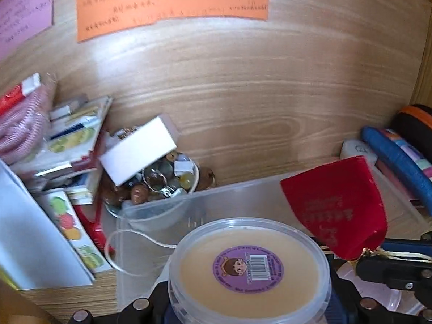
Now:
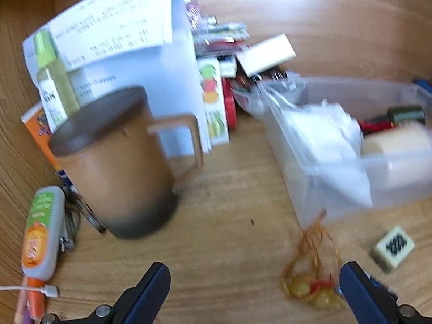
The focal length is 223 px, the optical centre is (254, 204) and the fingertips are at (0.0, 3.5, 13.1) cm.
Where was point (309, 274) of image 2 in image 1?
out of view
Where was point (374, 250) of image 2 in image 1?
out of view
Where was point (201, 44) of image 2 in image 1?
[37, 177]
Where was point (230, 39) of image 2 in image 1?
[67, 163]
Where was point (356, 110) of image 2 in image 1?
[270, 214]
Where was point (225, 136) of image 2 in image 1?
[106, 266]
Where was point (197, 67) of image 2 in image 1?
[43, 207]
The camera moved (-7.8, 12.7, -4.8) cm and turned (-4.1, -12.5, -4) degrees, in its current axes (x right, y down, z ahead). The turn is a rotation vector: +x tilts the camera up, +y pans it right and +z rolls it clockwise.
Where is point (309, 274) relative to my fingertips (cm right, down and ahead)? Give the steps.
Match in image 1: out of view, so can't triangulate
Depth ≈ 15.9 cm
Right of the camera ≈ 4.2 cm
Down from the camera ≈ 5.4 cm
From the fingertips = (right, down, depth) - fingertips = (4.2, 5.4, 15.9) - (0.0, 3.5, 13.1) = (4.2, 1.9, 2.8) cm
Is that point where the fingertips would close? no
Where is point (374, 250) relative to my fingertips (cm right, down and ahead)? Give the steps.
Match in image 1: out of view, so can't triangulate
Depth ≈ 15.5 cm
Right of the camera ≈ 9.5 cm
Down from the camera ≈ 3.6 cm
From the fingertips = (right, down, depth) - fingertips = (9.5, 3.6, 15.5) - (0.0, 3.5, 13.1) = (9.5, 0.1, 2.4) cm
Is that point where the fingertips would close? no
